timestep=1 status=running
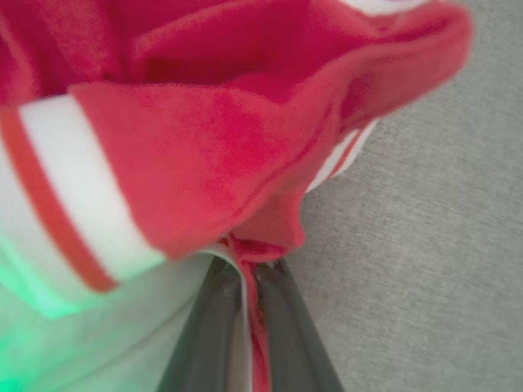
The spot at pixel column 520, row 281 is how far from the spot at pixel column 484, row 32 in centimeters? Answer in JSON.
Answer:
{"value_cm": 9.8}
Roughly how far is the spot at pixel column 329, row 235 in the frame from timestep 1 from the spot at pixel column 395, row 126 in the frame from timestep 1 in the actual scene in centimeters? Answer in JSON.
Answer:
{"value_cm": 4.6}
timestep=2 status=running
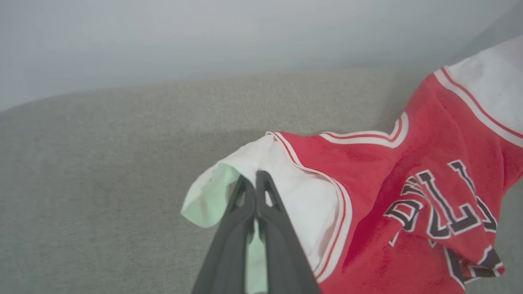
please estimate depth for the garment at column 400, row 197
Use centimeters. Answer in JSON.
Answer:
{"value_cm": 21.1}
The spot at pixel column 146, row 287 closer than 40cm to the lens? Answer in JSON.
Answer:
{"value": true}
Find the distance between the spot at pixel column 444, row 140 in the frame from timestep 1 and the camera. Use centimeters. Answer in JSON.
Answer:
{"value_cm": 10.0}
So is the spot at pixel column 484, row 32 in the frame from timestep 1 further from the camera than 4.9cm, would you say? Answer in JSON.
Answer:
{"value": true}
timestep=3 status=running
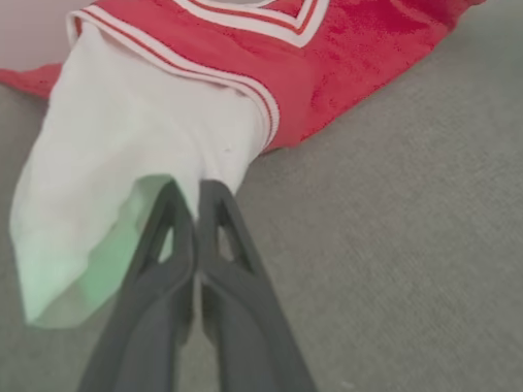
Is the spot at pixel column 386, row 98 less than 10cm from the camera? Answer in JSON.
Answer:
{"value": false}
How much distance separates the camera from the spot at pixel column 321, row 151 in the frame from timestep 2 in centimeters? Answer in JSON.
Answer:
{"value_cm": 20.9}
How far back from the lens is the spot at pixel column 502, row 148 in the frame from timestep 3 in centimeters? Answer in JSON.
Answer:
{"value_cm": 32.1}
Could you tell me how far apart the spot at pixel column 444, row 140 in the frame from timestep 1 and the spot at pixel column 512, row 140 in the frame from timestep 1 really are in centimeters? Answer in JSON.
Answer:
{"value_cm": 3.0}
